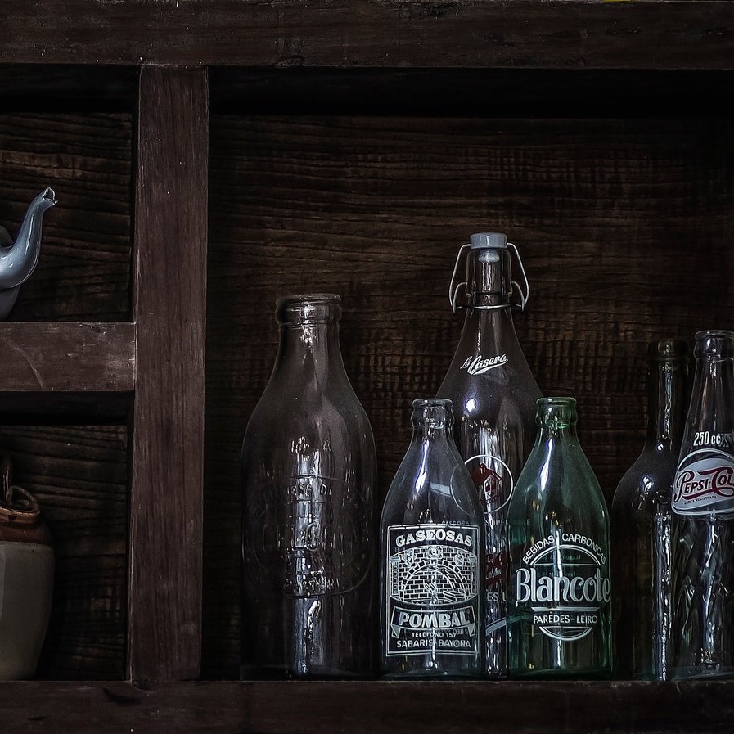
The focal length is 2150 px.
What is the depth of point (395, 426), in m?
1.631
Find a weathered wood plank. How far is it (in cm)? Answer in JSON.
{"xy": [170, 374], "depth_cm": 145.3}
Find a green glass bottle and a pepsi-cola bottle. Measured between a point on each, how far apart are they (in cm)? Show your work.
Green glass bottle: pixel (558, 556), depth: about 146.5 cm
Pepsi-cola bottle: pixel (713, 525), depth: about 148.0 cm
Difference across the image: about 11.1 cm
Depth difference = 148.0 - 146.5 = 1.5 cm
Distance = sqrt(difference across the image^2 + depth difference^2) = sqrt(11.1^2 + 1.5^2) = 11.2 cm
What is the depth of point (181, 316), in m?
1.458
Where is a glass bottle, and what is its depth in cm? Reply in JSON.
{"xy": [492, 412], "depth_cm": 154.2}
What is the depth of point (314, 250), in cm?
165.6
